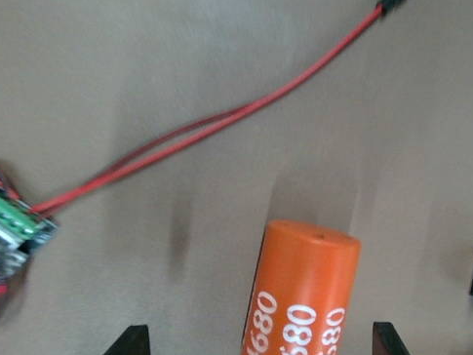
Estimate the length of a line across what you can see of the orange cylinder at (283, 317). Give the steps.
Real span: about 4.4 cm
Opposite edges: (248, 310), (342, 330)
Apparent span = sqrt((342 - 248)^2 + (330 - 310)^2) = 96 px
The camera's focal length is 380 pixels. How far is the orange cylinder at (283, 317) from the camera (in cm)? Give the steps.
Distance = focal length * real span / apparent span = 380 * 4.4 / 96 = 17.4 cm
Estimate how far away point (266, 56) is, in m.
0.186
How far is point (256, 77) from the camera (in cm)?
18.6
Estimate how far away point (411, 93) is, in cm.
20.5
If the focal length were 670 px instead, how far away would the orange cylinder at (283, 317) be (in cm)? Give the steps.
Distance = focal length * real span / apparent span = 670 * 4.4 / 96 = 30.7 cm
